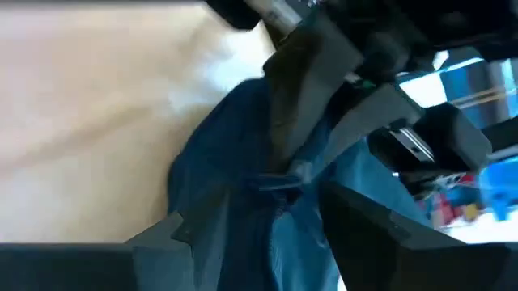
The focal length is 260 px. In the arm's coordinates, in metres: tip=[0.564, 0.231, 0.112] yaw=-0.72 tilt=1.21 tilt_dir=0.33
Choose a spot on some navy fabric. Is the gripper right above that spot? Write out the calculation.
Navy fabric: at (220, 166)
Going straight down, the gripper lands at: (143, 231)
Error right in the image ≈ 0.012 m
Error up in the image ≈ 0.035 m
Image right, in the arm's axes = (cos(yaw), sin(yaw)) = (cos(-0.72), sin(-0.72)) = (0.752, -0.659)
Image up, in the arm's axes = (-sin(yaw), cos(yaw)) = (0.659, 0.752)
Move = error right × image right + error up × image up = 0.012 × (0.752, -0.659) + 0.035 × (0.659, 0.752) = (0.032, 0.018) m
Goal = tip + move = (0.564, 0.231) + (0.032, 0.018) = (0.596, 0.249) m
Length of the move = √(0.032² + 0.018²) = 0.037 m
Lined up (within 0.02 m)? 0.037 ≥ 0.02, so no
